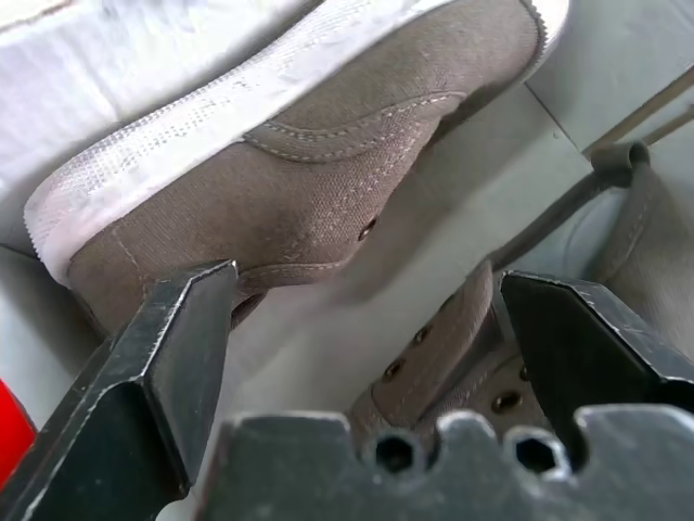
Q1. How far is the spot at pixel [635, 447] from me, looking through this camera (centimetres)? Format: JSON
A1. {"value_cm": 5.1}

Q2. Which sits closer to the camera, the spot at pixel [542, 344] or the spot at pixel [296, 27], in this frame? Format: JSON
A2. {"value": "spot at pixel [542, 344]"}

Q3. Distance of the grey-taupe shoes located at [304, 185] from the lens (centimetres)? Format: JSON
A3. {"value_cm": 11.1}

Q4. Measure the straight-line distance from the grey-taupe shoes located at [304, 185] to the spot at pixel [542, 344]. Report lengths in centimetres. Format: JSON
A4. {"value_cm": 6.7}

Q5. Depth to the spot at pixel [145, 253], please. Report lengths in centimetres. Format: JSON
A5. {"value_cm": 10.7}

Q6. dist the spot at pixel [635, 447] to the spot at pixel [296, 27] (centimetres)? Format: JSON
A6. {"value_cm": 11.5}

